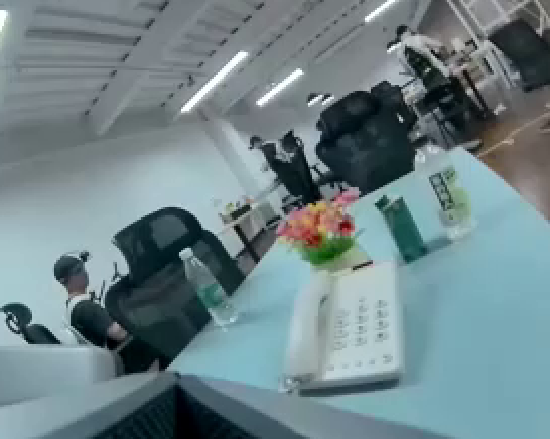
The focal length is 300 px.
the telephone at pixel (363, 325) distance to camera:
0.42 m
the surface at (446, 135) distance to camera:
3.85 m
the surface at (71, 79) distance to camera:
2.51 m
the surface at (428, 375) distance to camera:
0.34 m
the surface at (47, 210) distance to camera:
2.42 m
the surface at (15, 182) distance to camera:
2.24 m
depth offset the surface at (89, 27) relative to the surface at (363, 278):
1.62 m
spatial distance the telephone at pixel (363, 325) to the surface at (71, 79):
3.42 m
